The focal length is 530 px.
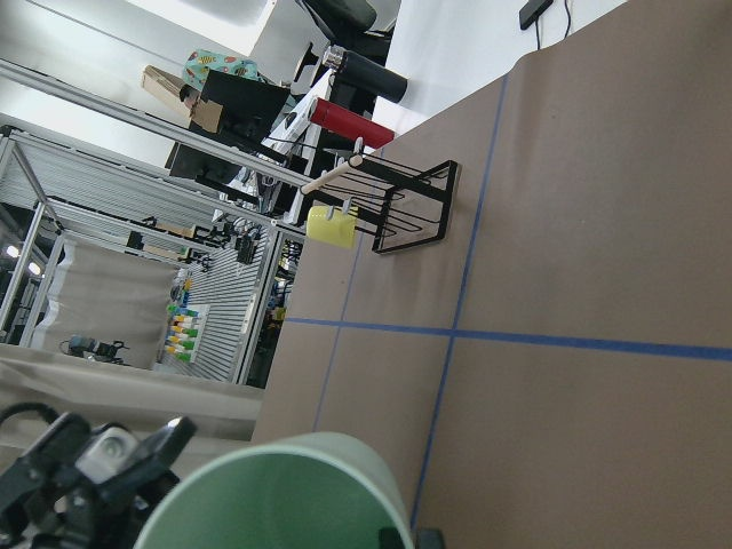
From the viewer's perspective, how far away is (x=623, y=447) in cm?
46.3

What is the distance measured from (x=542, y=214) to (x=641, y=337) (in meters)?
0.21

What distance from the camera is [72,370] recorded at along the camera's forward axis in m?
1.77

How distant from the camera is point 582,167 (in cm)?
60.1

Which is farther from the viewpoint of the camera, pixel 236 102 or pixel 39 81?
pixel 236 102

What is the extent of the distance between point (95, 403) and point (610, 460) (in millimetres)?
1727

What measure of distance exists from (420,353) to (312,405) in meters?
0.40

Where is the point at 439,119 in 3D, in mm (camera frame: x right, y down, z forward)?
(133, -277, 954)

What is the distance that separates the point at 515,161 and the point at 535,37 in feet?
1.21

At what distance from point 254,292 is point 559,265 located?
5.158 ft

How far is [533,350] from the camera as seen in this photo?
0.59 meters

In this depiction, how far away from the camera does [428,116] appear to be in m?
1.25

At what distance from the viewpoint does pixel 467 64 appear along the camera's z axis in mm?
1151

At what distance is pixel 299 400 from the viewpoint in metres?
1.19

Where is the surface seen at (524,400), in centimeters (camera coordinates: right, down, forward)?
(17.5, 14.2, 58.3)

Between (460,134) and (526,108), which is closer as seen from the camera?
(526,108)

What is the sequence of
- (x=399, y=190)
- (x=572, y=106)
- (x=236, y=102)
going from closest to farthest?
(x=572, y=106)
(x=399, y=190)
(x=236, y=102)

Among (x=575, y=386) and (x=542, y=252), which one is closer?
(x=575, y=386)

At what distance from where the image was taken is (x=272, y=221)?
206.0cm

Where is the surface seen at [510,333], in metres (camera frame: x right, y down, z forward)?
(0.173, 0.073, 0.632)

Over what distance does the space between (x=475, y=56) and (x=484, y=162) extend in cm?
45.5

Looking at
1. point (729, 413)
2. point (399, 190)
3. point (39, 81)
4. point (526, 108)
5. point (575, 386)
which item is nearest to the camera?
point (729, 413)

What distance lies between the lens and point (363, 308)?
3.354 ft
